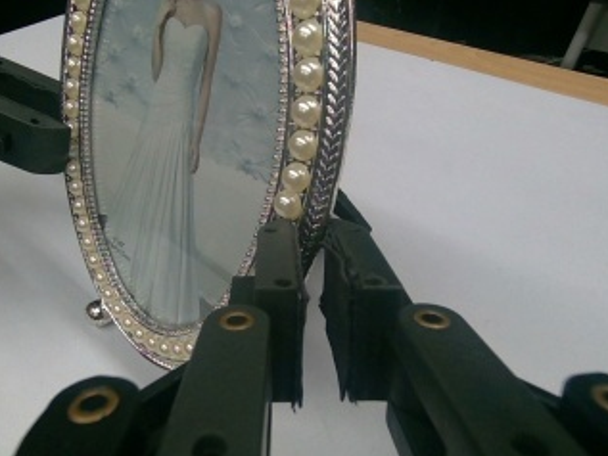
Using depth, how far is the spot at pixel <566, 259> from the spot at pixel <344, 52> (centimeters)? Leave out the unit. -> 18.8
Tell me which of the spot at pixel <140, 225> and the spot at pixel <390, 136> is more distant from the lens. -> spot at pixel <390, 136>
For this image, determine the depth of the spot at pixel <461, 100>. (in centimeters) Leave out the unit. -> 32.8
